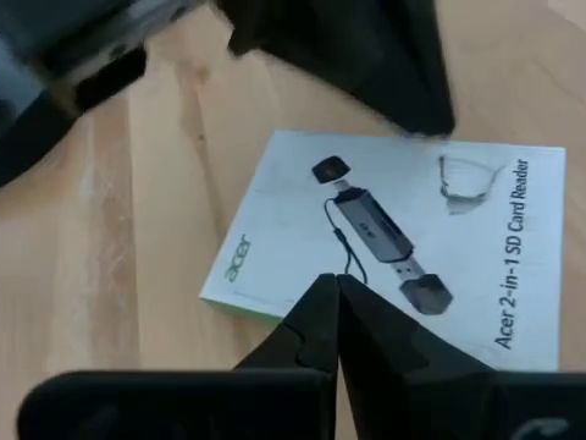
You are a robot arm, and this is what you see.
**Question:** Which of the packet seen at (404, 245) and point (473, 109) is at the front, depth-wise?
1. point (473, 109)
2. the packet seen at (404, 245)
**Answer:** 2

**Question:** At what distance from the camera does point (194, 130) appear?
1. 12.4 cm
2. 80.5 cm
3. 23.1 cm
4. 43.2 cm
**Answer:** 3

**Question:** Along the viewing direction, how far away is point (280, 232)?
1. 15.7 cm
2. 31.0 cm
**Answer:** 1

